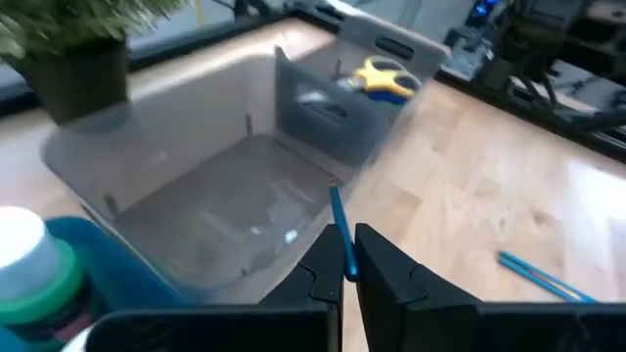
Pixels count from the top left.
The range from the camera to the point at <363, 220> is 11.1 inches.
The z-distance from the camera to the point at <302, 232> is 10.2 inches.
From the viewpoint of this photo, the point at <19, 272> is 4.4 inches away.
Between the point at <231, 208> and the point at <317, 145>, the one lying at greater depth is the point at <317, 145>.
The point at <231, 208> and the point at <48, 132> sit about 7.2 inches from each other.
From where the picture was taken, the point at <48, 132> is about 11.0 inches away.
The point at <468, 44> has a depth from the camera of 22.9 inches.
The estimated distance from the point at <363, 220> to the point at <302, 232> is 2.3 inches.
